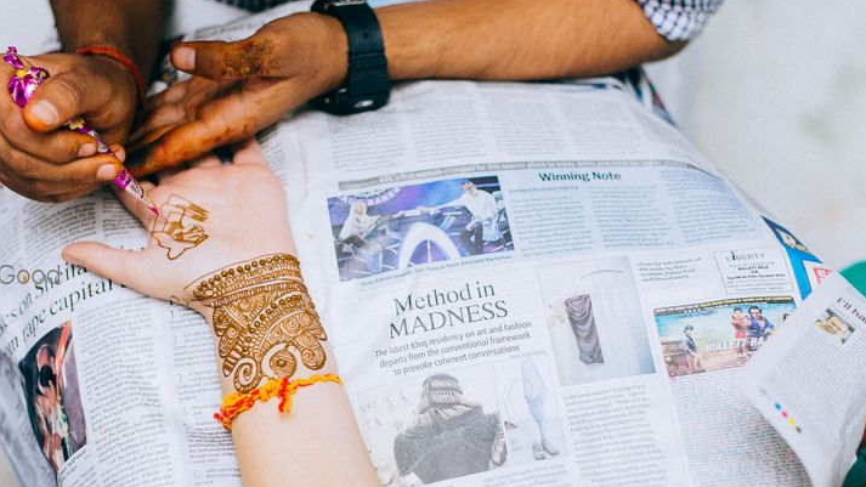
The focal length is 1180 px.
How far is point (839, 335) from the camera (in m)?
0.685
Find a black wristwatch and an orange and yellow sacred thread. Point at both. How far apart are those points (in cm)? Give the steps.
Black wristwatch: pixel (361, 57), depth ≈ 75.7 cm
Orange and yellow sacred thread: pixel (266, 395), depth ≈ 63.1 cm
Difference across the image ≈ 21.2 cm
Depth difference = 75.7 - 63.1 = 12.6 cm
Distance = sqrt(difference across the image^2 + depth difference^2) = sqrt(21.2^2 + 12.6^2) = 24.7 cm
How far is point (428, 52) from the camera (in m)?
0.786
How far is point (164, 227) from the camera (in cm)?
70.0
